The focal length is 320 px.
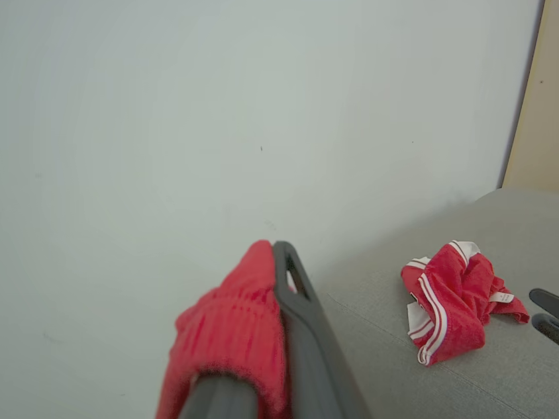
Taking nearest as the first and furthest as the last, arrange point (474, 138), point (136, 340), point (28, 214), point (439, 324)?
point (28, 214) < point (439, 324) < point (136, 340) < point (474, 138)

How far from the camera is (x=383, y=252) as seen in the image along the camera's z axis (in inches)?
30.30

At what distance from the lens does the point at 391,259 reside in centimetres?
72.6

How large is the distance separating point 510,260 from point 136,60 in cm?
81.2

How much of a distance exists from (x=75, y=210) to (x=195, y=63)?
28.7 centimetres

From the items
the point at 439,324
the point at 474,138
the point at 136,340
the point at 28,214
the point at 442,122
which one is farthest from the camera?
the point at 474,138

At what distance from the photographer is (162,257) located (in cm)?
55.6

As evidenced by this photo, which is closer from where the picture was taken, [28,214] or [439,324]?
[28,214]

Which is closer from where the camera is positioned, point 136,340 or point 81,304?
point 81,304

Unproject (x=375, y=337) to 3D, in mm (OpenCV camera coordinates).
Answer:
(168, 224, 563)

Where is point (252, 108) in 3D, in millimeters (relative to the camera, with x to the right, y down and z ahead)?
(-51, -187, 603)

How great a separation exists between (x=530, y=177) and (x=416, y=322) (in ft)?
4.503

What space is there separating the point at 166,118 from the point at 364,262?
51.3 centimetres

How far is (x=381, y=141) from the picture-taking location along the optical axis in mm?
894

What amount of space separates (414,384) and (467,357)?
0.090 metres

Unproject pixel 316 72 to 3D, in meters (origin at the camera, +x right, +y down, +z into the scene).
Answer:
(0.075, -0.282, 0.681)

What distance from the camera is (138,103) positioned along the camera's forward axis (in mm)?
470

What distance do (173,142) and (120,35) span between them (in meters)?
0.161

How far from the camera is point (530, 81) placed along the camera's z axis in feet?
4.696

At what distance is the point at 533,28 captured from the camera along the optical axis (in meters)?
1.433

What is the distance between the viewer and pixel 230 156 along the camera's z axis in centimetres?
59.8

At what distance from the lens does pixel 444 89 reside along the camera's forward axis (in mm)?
1041
